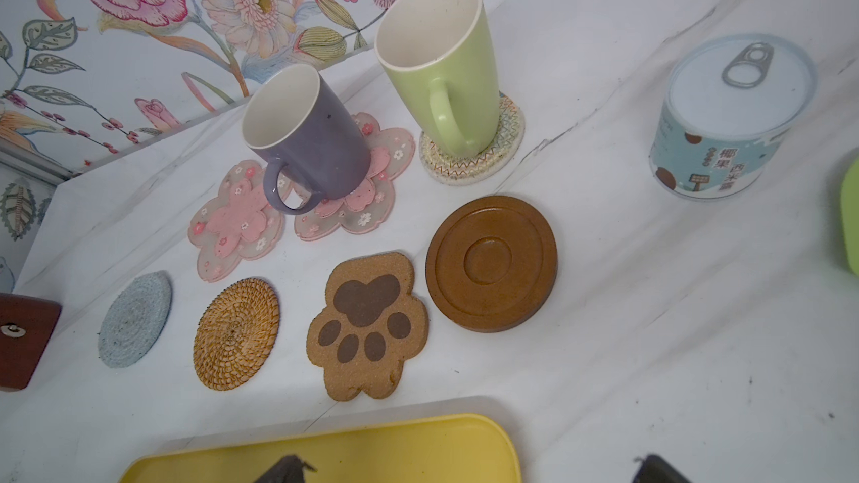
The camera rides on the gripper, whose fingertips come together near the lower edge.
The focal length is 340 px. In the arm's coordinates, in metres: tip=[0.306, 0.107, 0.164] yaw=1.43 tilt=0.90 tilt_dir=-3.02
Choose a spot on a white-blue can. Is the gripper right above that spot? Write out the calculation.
White-blue can: at (729, 122)
Where the gripper would land: (535, 448)
Offset right in the picture ≈ 0.135 m
Offset up in the picture ≈ 0.165 m
Picture right, in the arm's axes = (cos(yaw), sin(yaw)) = (cos(1.43), sin(1.43)) = (0.140, 0.990)
Picture up, in the arm's axes = (-sin(yaw), cos(yaw)) = (-0.990, 0.140)
Move = offset right * picture right + offset up * picture up = 0.135 * (0.140, 0.990) + 0.165 * (-0.990, 0.140) = (-0.144, 0.157) m
Goal = tip + move = (0.306, 0.107) + (-0.144, 0.157) = (0.162, 0.264) m
Distance to move = sqrt((-0.144)^2 + 0.157^2) = 0.213 m
Lined up (within 0.02 m)? 0.213 >= 0.02, so no
